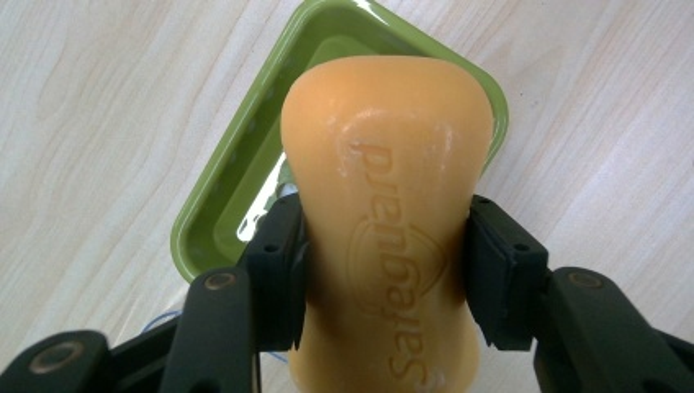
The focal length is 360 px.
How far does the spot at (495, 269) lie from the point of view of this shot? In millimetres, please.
About 74 millimetres.
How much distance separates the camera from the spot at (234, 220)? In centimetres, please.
About 15.6 centimetres.
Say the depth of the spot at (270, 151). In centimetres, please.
About 15.4 centimetres.
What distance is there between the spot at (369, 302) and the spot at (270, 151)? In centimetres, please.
About 9.5 centimetres.
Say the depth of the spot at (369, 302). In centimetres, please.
About 7.8 centimetres.
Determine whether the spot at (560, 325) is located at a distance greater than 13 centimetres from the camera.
No.
